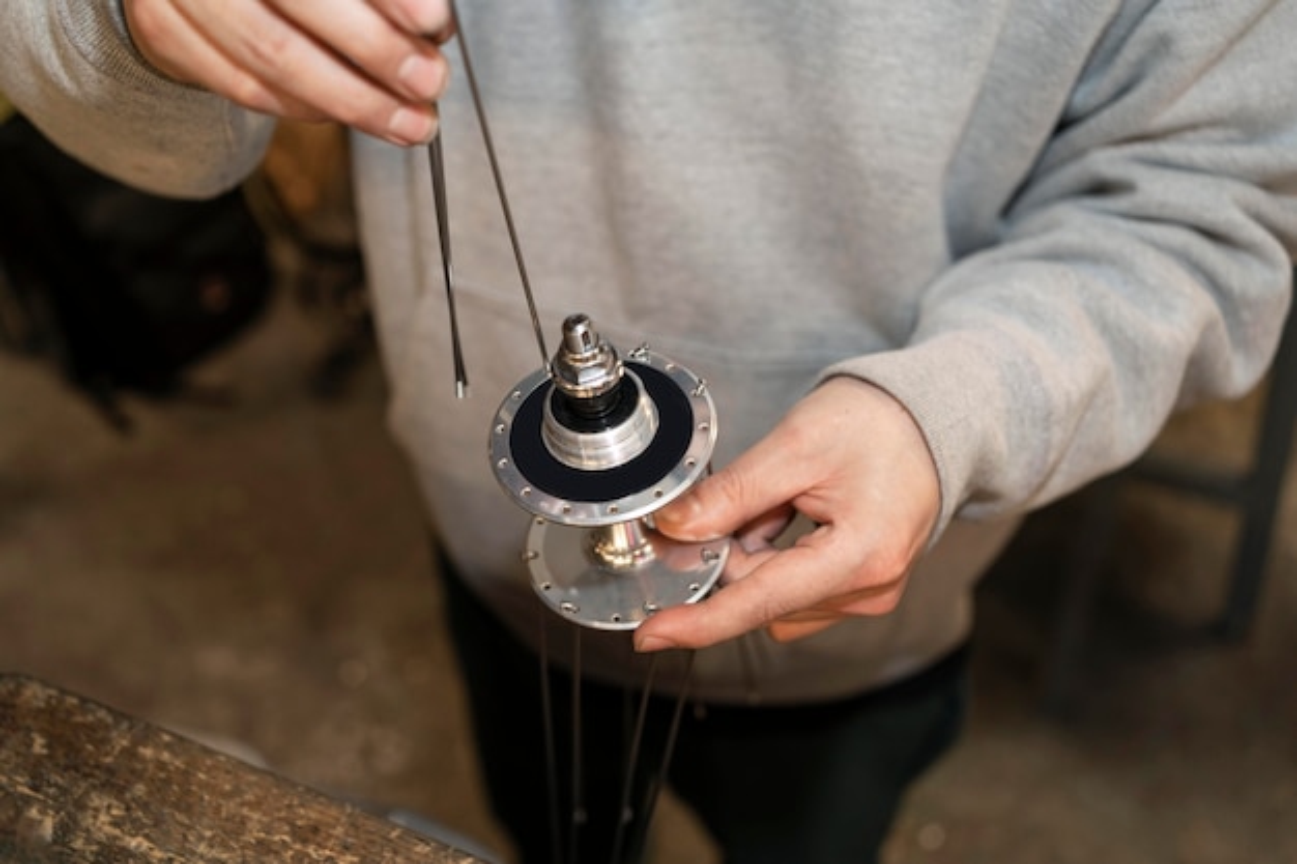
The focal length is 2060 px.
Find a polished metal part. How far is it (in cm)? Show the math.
Location: (618, 502)
Endpoints: (496, 475), (715, 432)
Size in the image = √((715 − 496)² + (475 − 432)²) = 223 px
Actual size ≈ 7.6 cm
Depth = focal length × actual size / size in the image = 2060 × 7.6 / 223 = 70.2 cm
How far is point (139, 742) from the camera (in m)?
0.767
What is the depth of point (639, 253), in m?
0.883
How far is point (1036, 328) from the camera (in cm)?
79.4
